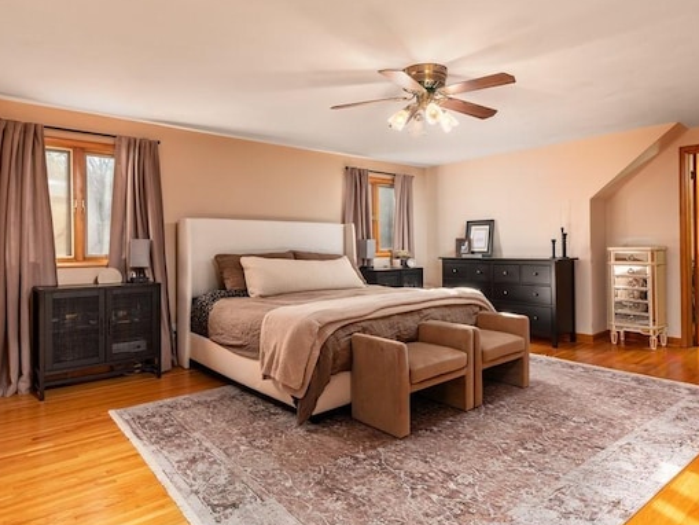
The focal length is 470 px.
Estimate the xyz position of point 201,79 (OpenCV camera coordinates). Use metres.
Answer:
(-1.05, -1.30, 3.38)

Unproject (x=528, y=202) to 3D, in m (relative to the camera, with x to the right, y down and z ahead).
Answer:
(2.27, -0.76, 5.87)

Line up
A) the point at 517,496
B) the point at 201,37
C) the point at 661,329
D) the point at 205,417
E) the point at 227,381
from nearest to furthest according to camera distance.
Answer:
the point at 517,496 → the point at 201,37 → the point at 205,417 → the point at 227,381 → the point at 661,329

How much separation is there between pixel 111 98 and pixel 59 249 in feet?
4.60

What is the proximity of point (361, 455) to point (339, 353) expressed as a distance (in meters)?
0.66

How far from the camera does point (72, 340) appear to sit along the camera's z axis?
12.8 feet

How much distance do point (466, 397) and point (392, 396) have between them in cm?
68

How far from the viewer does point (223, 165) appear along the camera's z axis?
16.7 ft

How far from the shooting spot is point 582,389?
362cm

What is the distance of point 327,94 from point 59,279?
2.76m

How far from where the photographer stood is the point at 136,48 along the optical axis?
2.87 metres

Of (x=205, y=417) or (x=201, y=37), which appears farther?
(x=205, y=417)

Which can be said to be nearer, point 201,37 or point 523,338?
point 201,37

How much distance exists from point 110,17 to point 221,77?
94 cm

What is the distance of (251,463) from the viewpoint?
2.56 m

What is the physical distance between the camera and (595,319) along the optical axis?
5400 mm

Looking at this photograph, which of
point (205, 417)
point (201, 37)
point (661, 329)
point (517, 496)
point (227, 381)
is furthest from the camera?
point (661, 329)

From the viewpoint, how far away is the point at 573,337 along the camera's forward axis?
538 centimetres

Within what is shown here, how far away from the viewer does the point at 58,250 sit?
13.9 feet

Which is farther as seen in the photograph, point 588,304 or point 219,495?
point 588,304

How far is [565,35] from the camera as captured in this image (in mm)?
2587

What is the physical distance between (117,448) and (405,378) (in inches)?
67.9

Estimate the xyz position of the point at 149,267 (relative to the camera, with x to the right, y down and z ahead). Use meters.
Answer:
(-1.80, 0.04, 4.36)
